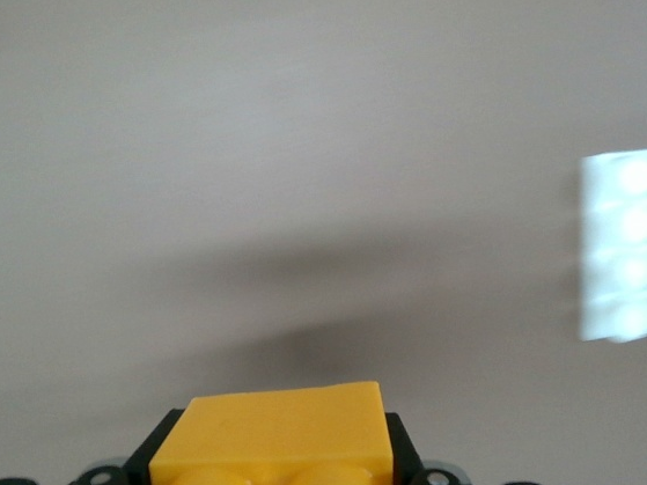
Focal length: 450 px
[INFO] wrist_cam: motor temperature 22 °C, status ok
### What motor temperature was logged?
The logged motor temperature is 22 °C.

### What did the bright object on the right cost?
Can't tell from the photo

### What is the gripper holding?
A yellow block

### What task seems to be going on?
Picking up or moving a block

### Work out how far the yellow block at pixel (x=276, y=452) is from the camera's viewpoint. [inches]
4.5 in

